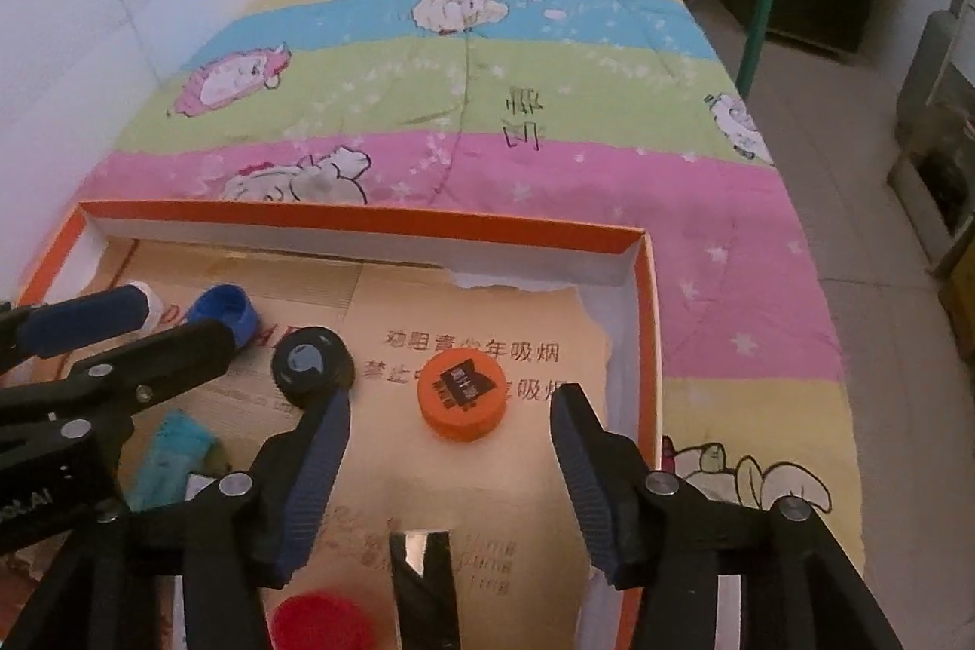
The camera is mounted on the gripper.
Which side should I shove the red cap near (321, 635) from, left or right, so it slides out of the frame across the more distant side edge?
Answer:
Left
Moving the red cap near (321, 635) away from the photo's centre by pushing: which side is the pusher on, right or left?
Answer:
Right
